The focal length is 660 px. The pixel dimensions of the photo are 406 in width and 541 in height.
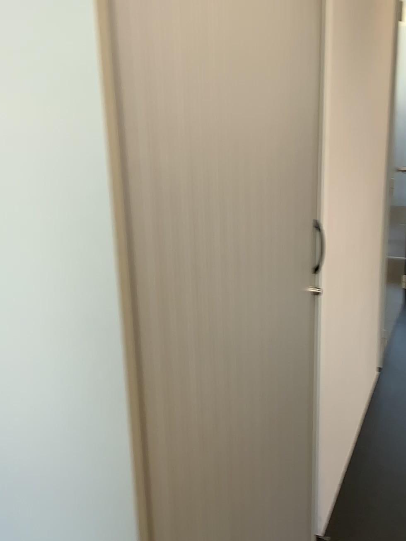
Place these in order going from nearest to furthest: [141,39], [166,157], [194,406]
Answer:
[141,39], [166,157], [194,406]

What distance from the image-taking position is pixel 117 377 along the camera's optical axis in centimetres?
100

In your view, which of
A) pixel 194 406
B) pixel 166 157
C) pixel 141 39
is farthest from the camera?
pixel 194 406

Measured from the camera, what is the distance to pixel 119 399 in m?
1.01

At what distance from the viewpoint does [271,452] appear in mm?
1685

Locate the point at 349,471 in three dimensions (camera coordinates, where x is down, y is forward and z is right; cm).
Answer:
(79, 260, 58)

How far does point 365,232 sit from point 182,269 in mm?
1761

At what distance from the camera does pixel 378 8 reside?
2593 millimetres

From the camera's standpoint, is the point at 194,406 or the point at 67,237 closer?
the point at 67,237

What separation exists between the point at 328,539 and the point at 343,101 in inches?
57.8

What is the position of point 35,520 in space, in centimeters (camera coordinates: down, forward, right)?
(44, 117, -29)

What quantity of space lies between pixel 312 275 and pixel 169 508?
87 cm

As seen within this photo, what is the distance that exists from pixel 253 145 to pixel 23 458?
29.1 inches

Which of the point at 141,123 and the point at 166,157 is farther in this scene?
the point at 166,157

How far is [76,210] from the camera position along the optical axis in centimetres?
92

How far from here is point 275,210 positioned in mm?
1503

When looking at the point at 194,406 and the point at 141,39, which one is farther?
the point at 194,406

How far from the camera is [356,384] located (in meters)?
2.78

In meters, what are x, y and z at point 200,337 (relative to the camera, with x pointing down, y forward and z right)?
(0.12, 1.22, 0.00)

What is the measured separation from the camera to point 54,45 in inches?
33.9

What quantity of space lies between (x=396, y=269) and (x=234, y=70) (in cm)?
344

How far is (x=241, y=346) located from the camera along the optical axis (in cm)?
141

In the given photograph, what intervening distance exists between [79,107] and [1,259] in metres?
0.28
